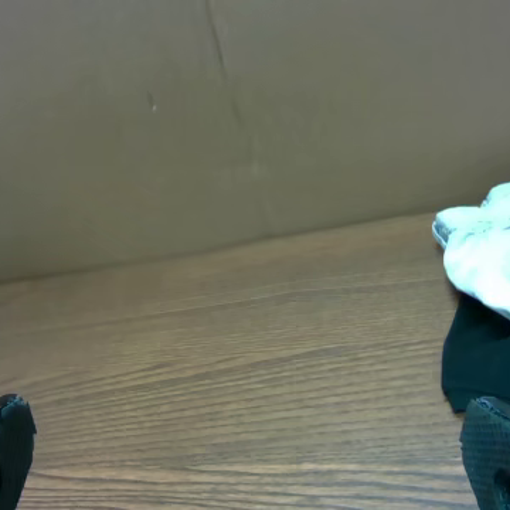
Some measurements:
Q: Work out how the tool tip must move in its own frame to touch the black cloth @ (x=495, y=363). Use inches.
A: right 6.8 inches, down 5.2 inches, forward 7.4 inches
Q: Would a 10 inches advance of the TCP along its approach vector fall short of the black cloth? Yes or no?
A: no
